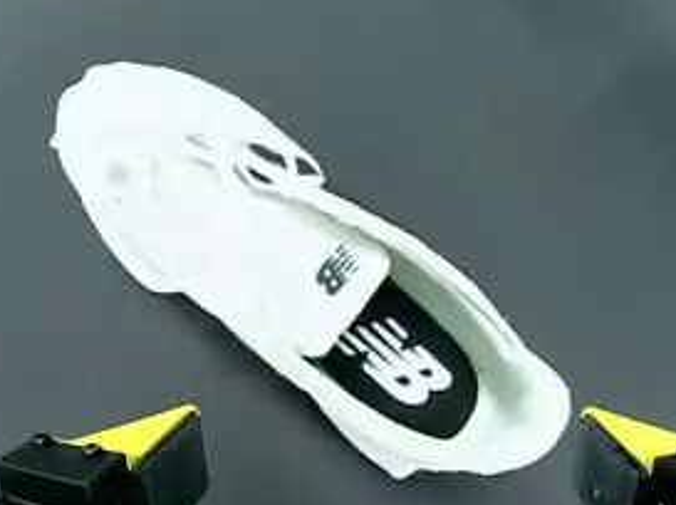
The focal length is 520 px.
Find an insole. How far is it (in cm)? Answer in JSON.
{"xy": [399, 362], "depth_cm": 24.4}
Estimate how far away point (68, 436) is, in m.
0.233
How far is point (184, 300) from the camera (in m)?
0.269
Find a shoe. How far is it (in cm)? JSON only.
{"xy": [206, 201], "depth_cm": 21.0}
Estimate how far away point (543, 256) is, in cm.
32.1
